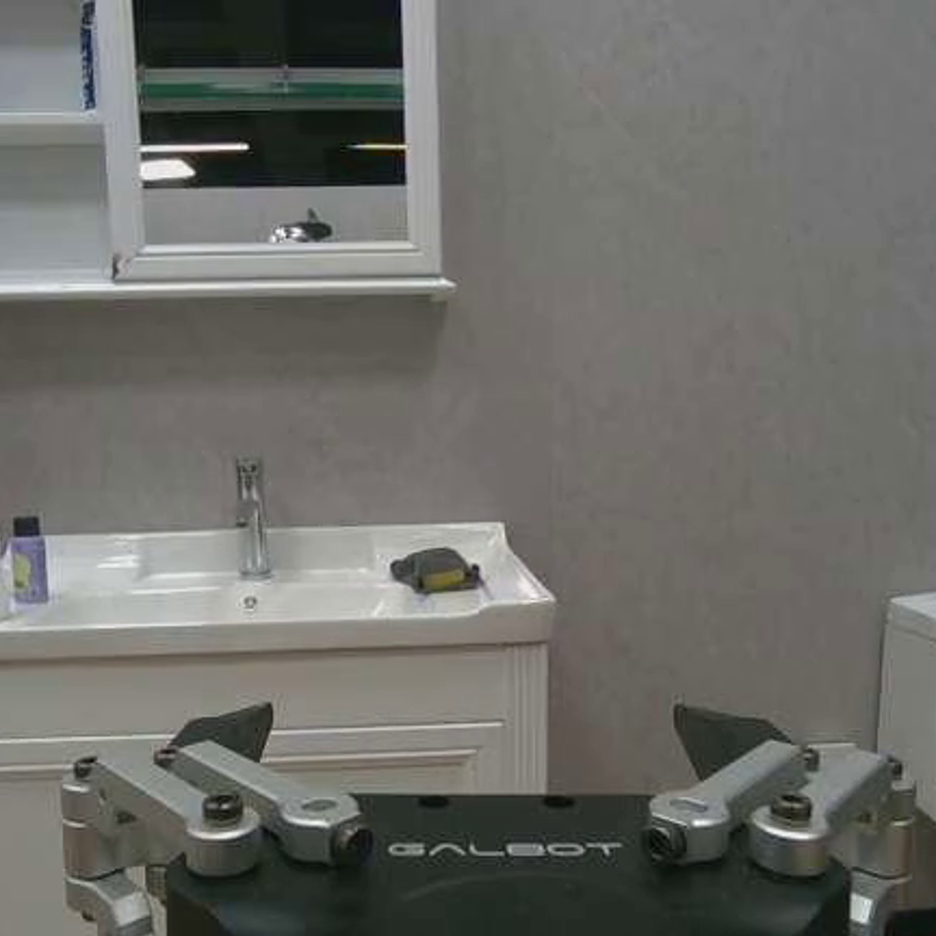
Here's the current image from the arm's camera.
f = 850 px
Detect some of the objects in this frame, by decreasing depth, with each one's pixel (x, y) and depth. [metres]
chrome faucet: [250, 471]; 1.211 m
black and yellow object: [438, 570]; 1.134 m
purple bottle: [27, 547]; 1.102 m

